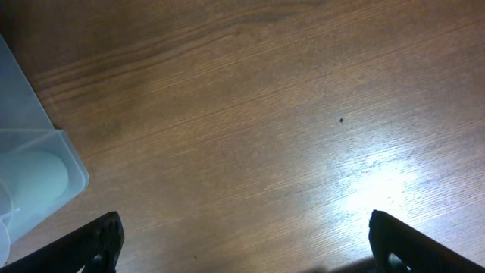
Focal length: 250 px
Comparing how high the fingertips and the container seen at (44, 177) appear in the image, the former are lower.
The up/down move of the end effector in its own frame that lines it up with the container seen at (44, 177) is 8.1 centimeters down.
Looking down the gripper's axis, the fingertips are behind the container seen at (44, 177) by 14.9 centimeters.
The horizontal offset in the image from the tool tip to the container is 21.5 centimeters left.
